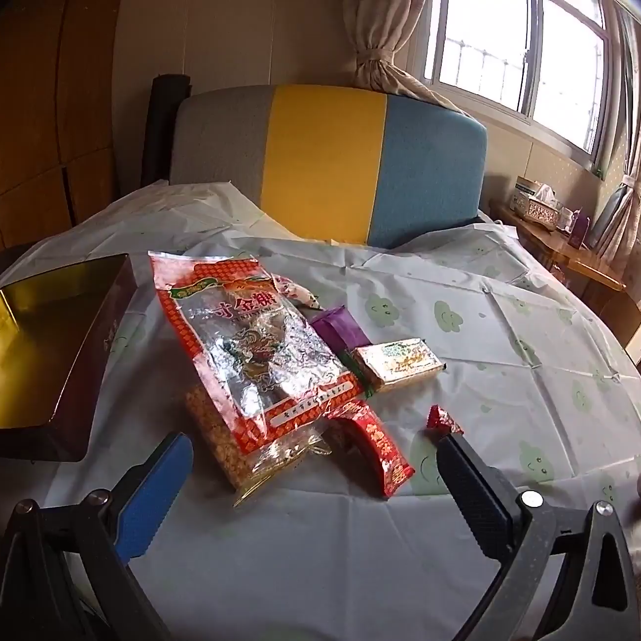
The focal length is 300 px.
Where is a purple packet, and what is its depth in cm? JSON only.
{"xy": [335, 326], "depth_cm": 30.1}
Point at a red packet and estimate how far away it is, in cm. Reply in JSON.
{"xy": [357, 417], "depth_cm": 22.6}
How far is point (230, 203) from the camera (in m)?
0.76
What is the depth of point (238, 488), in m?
0.19
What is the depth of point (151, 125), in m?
0.85
